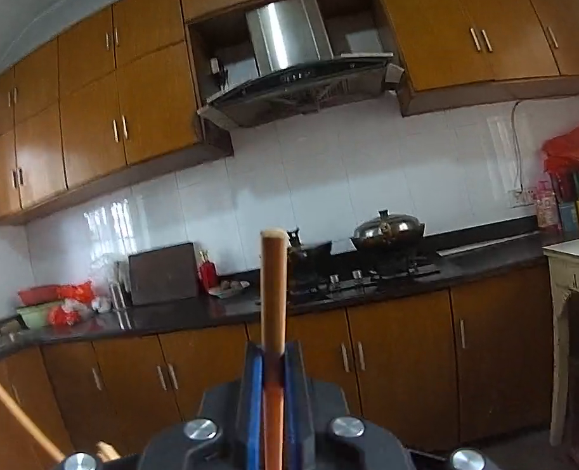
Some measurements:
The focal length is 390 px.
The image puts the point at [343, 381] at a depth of 1.3 m.
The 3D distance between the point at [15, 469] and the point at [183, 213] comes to 1.6 m.
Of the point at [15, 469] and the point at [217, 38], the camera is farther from the point at [217, 38].
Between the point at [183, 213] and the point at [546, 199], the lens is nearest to the point at [546, 199].
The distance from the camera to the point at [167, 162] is 1.8 m.
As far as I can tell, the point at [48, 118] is 1.8 m from the camera.
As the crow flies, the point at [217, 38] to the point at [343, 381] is 1.7 m.
